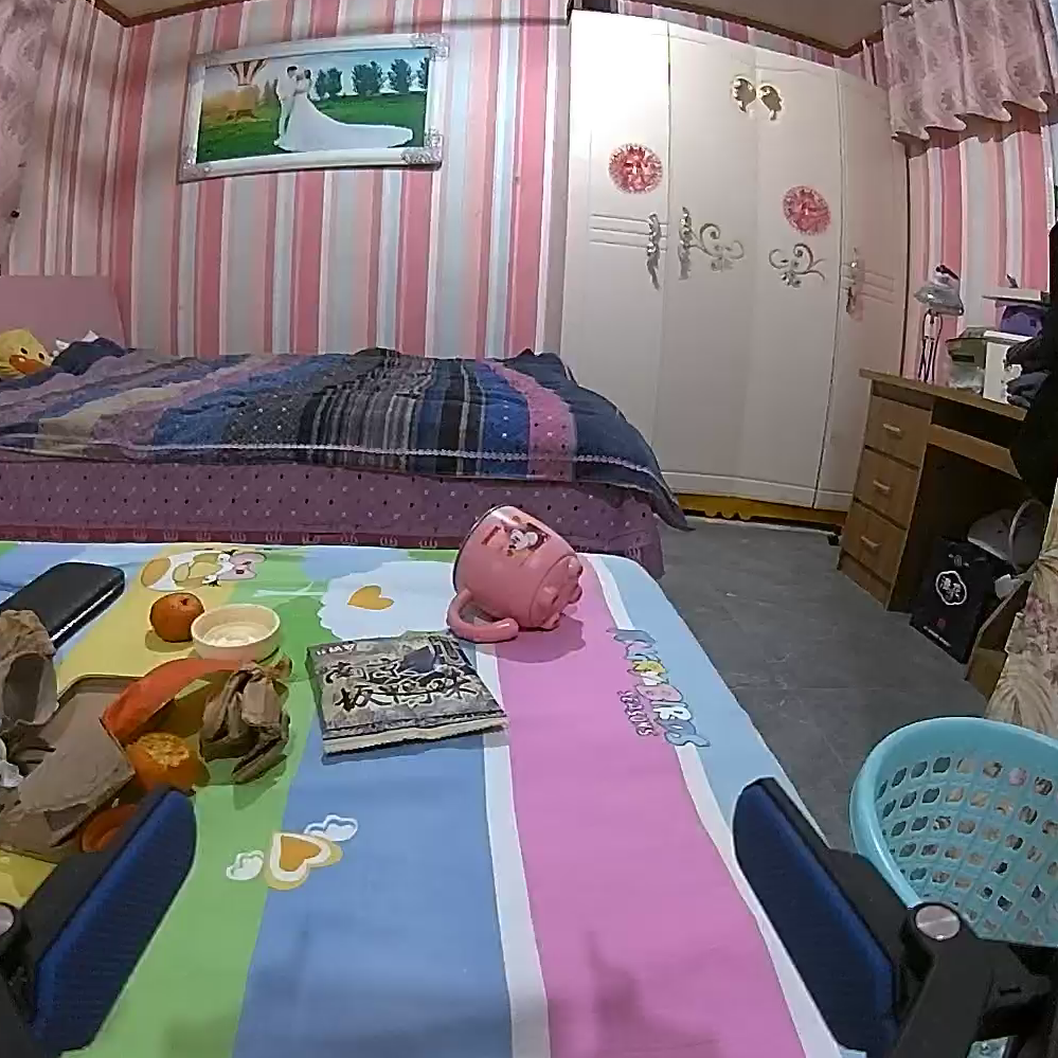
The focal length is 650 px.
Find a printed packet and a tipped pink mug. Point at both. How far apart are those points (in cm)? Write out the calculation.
Printed packet: pixel (407, 689), depth: about 36.4 cm
Tipped pink mug: pixel (523, 576), depth: about 44.5 cm
Difference in the image plane: about 9.8 cm
Depth difference = 44.5 - 36.4 = 8.1 cm
Distance = sqrt(difference in the image plane^2 + depth difference^2) = sqrt(9.8^2 + 8.1^2) = 12.7 cm
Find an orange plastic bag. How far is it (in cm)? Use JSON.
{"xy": [168, 687], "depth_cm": 30.4}
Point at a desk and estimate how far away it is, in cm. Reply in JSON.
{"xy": [926, 476], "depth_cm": 161.7}
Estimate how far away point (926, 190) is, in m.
1.902
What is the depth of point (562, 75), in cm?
238.7
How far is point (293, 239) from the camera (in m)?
2.778
